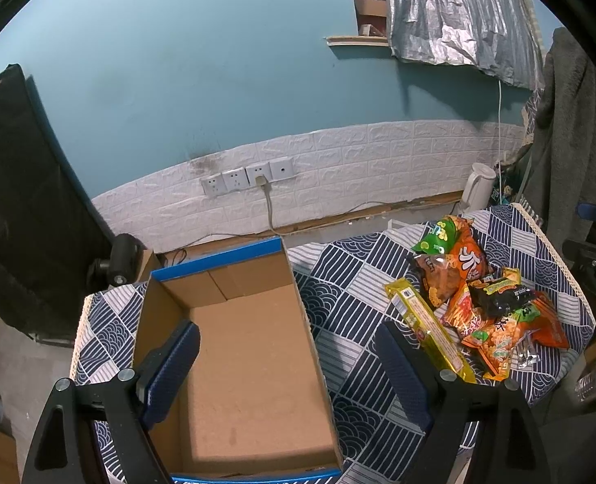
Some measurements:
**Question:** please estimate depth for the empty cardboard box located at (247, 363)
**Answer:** 33.8 cm

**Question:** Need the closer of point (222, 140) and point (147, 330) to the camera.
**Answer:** point (147, 330)

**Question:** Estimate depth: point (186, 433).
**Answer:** 25.4 cm

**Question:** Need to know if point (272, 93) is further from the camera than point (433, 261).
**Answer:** yes

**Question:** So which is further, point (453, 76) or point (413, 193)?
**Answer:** point (413, 193)

